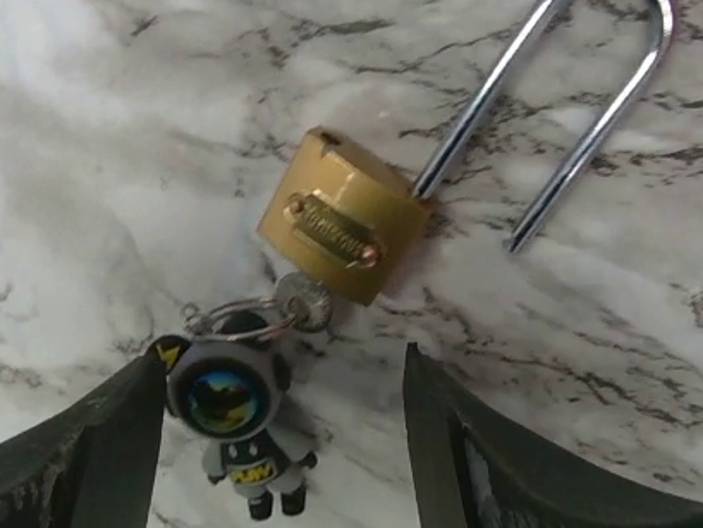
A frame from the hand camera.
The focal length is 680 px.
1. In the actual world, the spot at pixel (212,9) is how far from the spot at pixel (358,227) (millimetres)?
58
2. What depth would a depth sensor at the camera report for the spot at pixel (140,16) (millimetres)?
152
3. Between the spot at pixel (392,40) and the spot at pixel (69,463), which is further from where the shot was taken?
spot at pixel (392,40)
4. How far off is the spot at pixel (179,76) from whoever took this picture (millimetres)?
154
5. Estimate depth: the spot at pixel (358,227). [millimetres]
135
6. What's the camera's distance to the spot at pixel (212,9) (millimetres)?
146
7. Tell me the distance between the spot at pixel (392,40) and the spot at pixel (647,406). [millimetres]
89
